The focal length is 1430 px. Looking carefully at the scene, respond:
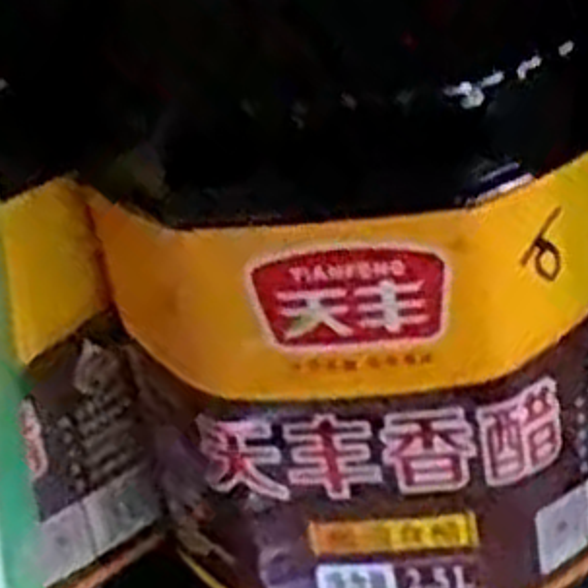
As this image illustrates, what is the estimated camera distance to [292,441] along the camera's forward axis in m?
0.332

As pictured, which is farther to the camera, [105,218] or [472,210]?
[105,218]

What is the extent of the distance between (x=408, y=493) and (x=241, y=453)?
4.0 cm

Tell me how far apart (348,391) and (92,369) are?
7.8cm

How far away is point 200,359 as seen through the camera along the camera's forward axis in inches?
13.17

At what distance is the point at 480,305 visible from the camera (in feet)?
1.003

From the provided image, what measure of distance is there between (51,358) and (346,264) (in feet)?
0.300

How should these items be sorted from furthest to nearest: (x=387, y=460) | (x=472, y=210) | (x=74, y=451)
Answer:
(x=74, y=451)
(x=387, y=460)
(x=472, y=210)

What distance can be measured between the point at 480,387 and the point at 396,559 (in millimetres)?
54

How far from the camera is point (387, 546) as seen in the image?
34.3 cm

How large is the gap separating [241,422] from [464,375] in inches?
2.08

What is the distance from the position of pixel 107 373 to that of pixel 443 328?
101 mm

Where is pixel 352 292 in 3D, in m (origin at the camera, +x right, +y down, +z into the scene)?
(0.013, 0.000, 0.309)

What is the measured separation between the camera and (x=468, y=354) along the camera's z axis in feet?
1.027

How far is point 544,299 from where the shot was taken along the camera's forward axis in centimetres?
31.3

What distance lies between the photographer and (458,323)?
1.014 ft

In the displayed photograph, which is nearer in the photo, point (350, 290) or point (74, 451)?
point (350, 290)

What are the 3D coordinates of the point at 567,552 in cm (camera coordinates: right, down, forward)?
(6.7, 6.3, 34.8)

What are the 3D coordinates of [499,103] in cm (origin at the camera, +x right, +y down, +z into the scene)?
(4.2, -3.9, 29.2)

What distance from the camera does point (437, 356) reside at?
31.4 cm

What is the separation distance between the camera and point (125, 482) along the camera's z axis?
38.4 cm

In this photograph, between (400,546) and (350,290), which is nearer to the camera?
(350,290)

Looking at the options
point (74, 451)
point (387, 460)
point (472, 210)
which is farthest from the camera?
point (74, 451)
